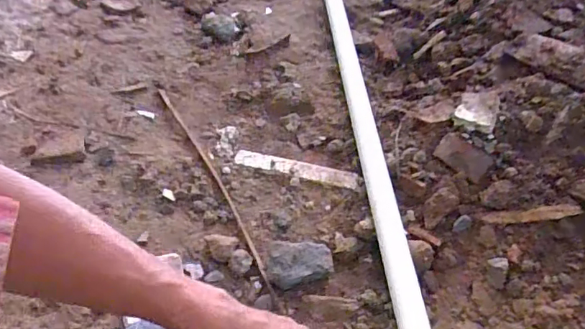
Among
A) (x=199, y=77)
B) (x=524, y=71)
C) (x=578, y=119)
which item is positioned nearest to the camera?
(x=578, y=119)

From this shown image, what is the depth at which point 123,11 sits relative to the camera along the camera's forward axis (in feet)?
3.402

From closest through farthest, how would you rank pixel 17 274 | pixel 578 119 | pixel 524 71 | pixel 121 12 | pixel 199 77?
pixel 17 274, pixel 578 119, pixel 524 71, pixel 199 77, pixel 121 12

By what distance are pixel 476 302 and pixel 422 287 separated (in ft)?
0.193

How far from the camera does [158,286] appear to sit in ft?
1.172

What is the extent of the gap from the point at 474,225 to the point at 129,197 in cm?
44.2

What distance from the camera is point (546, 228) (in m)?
0.586

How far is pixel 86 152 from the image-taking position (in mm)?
752

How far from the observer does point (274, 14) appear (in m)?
1.017

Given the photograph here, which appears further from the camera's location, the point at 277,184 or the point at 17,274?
the point at 277,184

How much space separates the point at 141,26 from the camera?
999 millimetres

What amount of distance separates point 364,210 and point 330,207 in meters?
0.045

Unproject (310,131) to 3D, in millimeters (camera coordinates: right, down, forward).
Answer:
(27, -48, 774)

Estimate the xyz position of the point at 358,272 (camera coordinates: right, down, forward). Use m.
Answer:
(0.077, 0.126, 0.611)

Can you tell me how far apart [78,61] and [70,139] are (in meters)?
0.211

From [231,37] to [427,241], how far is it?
0.525 meters

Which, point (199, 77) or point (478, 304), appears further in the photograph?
point (199, 77)

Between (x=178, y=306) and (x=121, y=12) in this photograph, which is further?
(x=121, y=12)

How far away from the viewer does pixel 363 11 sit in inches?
40.20

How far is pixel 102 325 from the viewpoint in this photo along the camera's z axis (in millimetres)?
574

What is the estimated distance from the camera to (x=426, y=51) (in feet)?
2.854

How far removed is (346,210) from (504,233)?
0.192 metres

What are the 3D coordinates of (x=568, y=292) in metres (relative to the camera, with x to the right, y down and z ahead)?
(0.282, 0.131, 0.535)
